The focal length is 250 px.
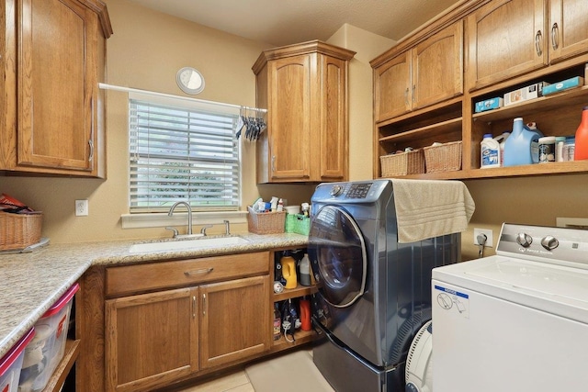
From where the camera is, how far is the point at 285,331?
1896 mm

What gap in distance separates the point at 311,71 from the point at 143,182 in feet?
5.34

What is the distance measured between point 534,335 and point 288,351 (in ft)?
5.25

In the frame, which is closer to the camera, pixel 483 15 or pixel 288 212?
pixel 483 15

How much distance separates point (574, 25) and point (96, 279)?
2650 mm

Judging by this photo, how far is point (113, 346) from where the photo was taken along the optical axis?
135 centimetres

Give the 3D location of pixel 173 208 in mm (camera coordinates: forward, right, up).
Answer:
(1956, -932, -99)

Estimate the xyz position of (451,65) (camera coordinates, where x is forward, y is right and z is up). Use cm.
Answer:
(170, 105, 87)

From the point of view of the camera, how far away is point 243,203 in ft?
7.71

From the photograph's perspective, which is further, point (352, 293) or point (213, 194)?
point (213, 194)

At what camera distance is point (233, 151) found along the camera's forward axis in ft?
7.68

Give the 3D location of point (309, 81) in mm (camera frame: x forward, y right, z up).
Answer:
(2096, 125, 950)

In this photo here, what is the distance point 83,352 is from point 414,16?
321cm

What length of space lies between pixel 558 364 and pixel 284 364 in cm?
153

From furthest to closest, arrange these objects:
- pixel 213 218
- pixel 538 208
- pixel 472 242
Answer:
pixel 213 218
pixel 472 242
pixel 538 208

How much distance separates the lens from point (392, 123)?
221cm

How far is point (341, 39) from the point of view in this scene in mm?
2271

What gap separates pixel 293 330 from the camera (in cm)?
194

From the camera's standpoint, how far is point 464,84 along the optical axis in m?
1.63

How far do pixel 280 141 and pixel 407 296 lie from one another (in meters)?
1.46

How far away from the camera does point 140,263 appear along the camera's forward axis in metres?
1.41

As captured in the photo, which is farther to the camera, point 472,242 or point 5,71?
point 472,242

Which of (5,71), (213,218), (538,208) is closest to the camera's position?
(5,71)
